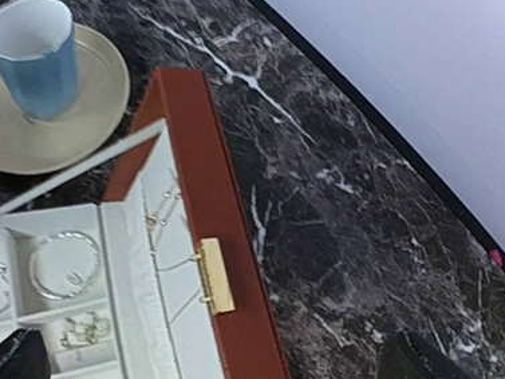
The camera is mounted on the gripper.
1. If the camera rolled a half turn around its lens axis, which side of the image would the cream saucer at 27,145 be on, right or left?
right
2. If the left and right halves of the photo were swapped, would the blue mug at 27,36 end up in the left half?
no
